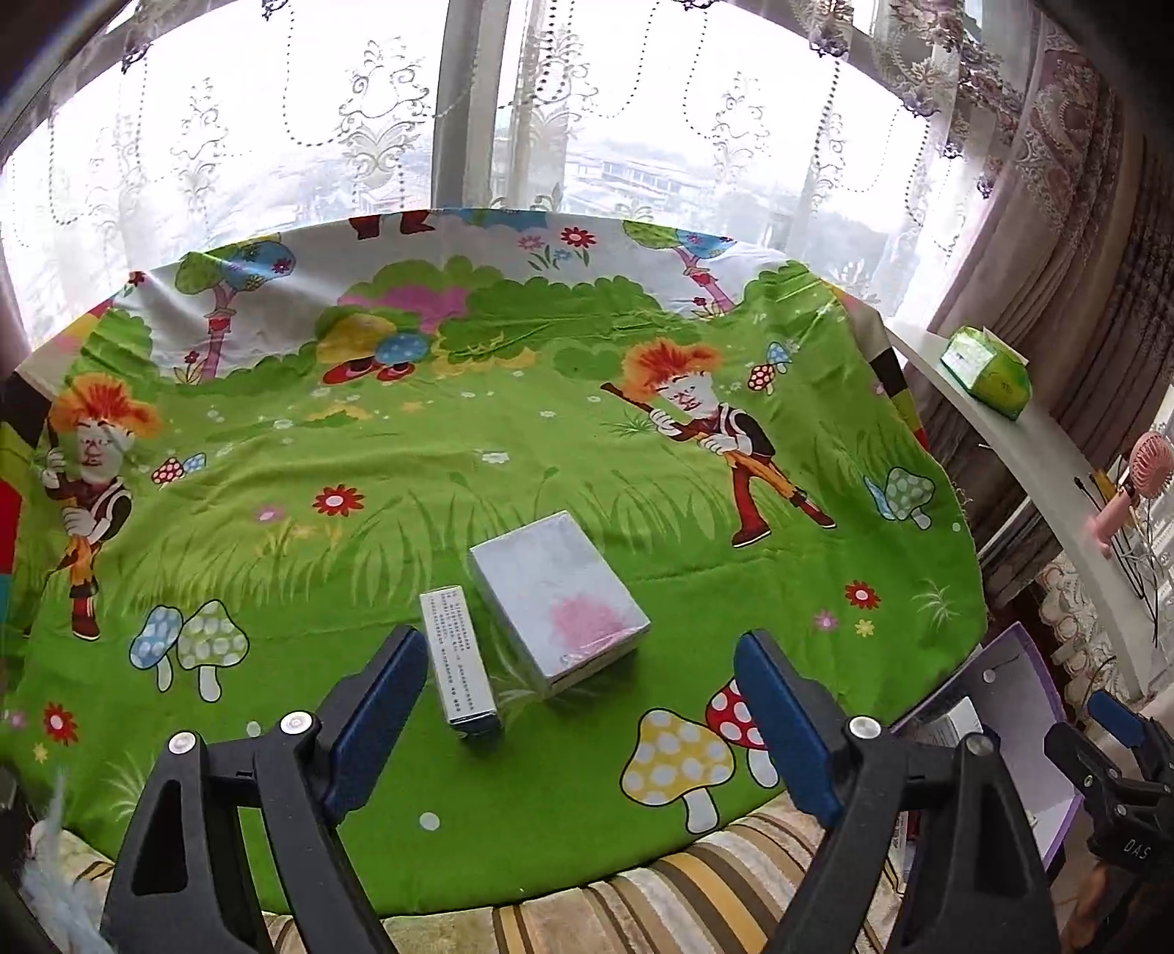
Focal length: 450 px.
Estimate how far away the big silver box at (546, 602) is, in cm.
24.7
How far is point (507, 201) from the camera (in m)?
0.481
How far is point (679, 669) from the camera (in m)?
0.252
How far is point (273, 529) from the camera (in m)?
0.273
